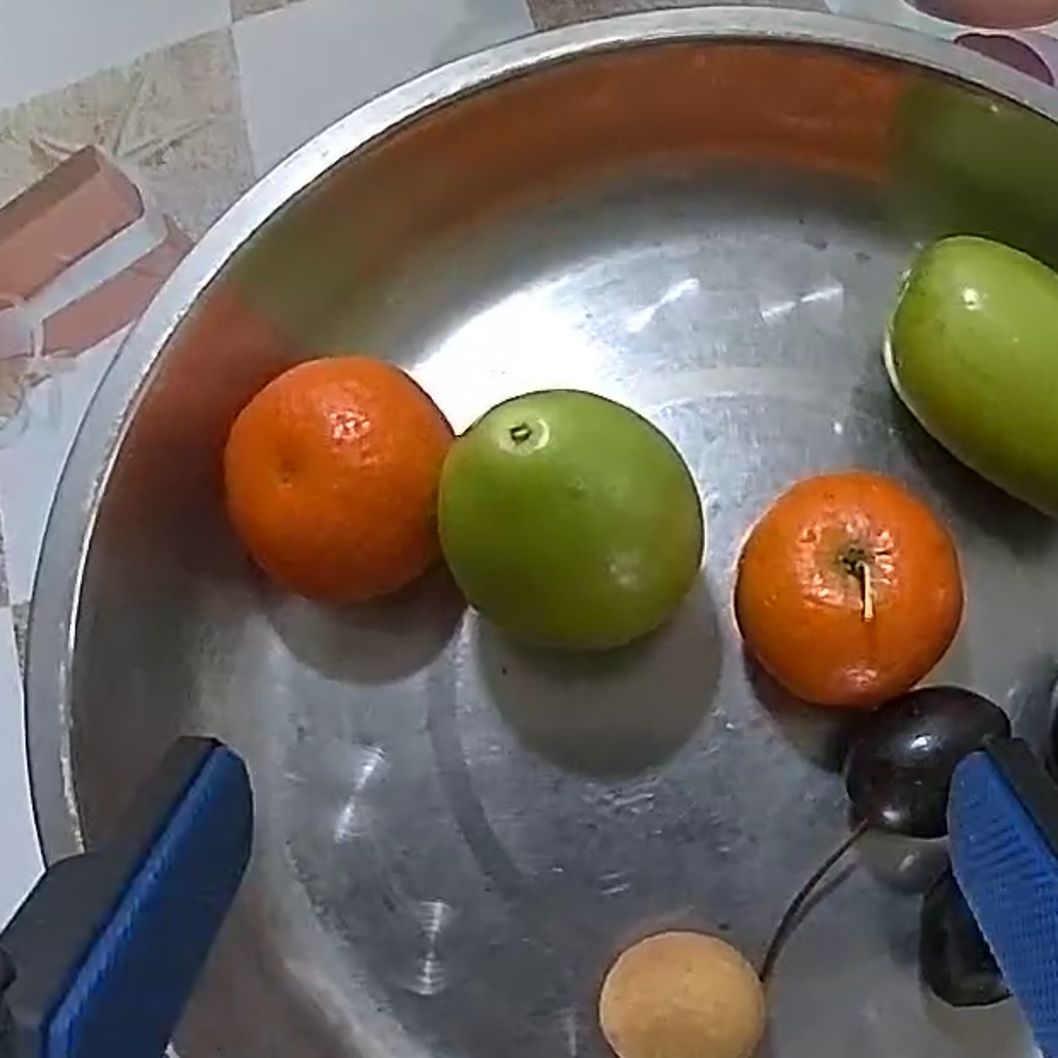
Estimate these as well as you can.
[request] Jaw opening for the tangerine at (848,591)?
A. 0.7 in
B. 1.4 in
[reply] B
[request] Give me the depth of the steel bowl at (678,212).
A. 7.6 in
B. 4.7 in
[reply] A
[request] camera to the tangerine at (848,591) distance pls
A. 8.6 in
B. 5.9 in
C. 4.0 in
D. 2.7 in
[reply] B
